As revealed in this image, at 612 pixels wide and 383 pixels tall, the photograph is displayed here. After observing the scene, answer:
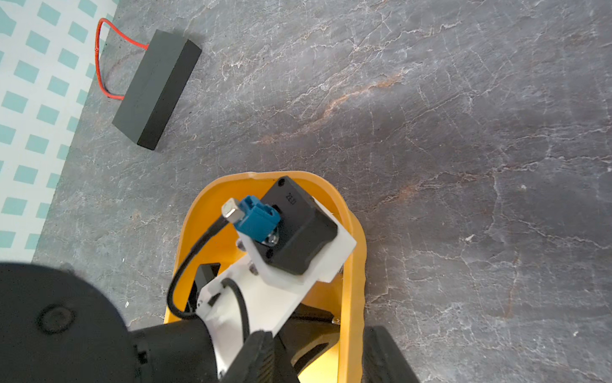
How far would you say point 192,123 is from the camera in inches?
16.01

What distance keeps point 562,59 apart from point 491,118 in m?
0.059

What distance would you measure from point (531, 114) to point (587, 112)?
31mm

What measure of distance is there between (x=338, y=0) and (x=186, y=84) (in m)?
0.252

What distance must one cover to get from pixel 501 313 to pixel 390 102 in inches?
7.00

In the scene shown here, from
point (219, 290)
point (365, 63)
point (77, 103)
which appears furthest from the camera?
point (77, 103)

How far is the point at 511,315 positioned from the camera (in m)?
0.181

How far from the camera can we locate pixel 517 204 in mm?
193

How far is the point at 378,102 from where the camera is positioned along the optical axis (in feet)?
0.875

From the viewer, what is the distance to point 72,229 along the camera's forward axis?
51.6 cm

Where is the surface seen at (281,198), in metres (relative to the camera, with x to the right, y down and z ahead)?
(-0.013, 0.003, 0.153)

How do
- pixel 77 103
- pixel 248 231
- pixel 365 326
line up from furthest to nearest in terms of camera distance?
pixel 77 103, pixel 365 326, pixel 248 231

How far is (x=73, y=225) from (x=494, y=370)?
630mm

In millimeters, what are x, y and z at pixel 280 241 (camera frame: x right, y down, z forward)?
(-12, 23, 141)

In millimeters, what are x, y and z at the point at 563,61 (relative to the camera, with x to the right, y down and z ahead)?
(187, -88, 198)

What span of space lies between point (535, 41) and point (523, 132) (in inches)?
2.74

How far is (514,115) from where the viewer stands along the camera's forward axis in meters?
0.206

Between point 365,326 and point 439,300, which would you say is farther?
point 365,326

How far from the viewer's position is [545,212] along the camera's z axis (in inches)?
7.25

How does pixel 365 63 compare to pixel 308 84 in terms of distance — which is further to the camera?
pixel 308 84

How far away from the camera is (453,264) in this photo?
0.204 meters

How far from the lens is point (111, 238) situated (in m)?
0.444

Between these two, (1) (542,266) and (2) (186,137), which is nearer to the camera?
(1) (542,266)
